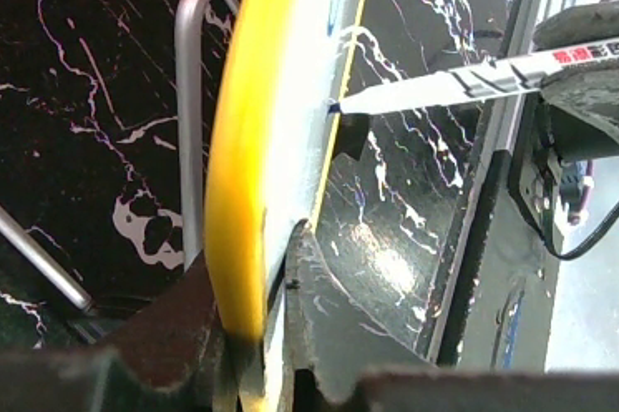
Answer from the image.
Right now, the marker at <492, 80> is 7.9 cm from the gripper tips.
